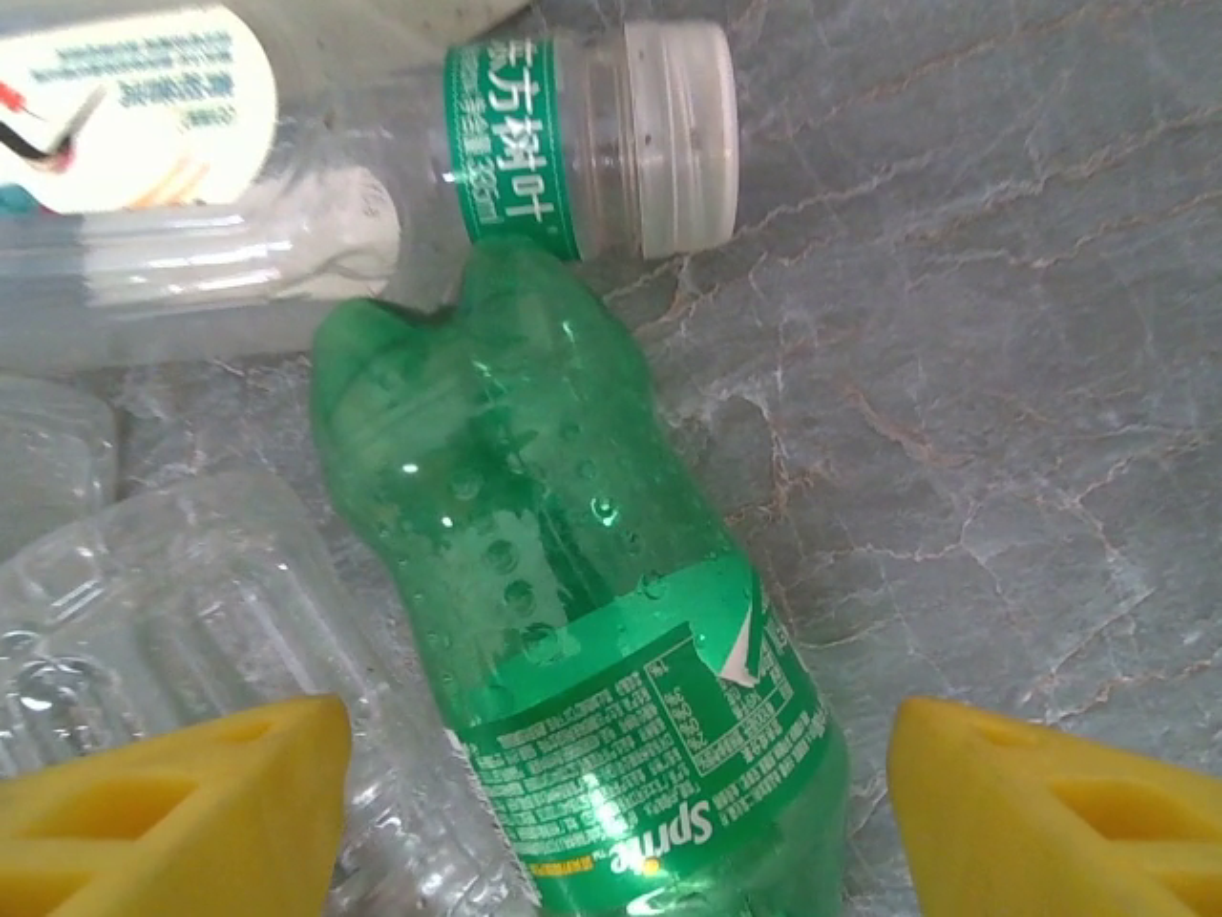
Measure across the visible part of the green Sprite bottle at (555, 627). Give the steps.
Physical size ≈ 5.4 cm
Endpoints: (431, 692), (730, 537)
Size in pixels = sqrt((730 - 431)^2 + (692 - 537)^2) = 337 px
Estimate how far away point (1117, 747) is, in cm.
15.5
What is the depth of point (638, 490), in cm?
11.6
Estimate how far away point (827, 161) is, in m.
0.163
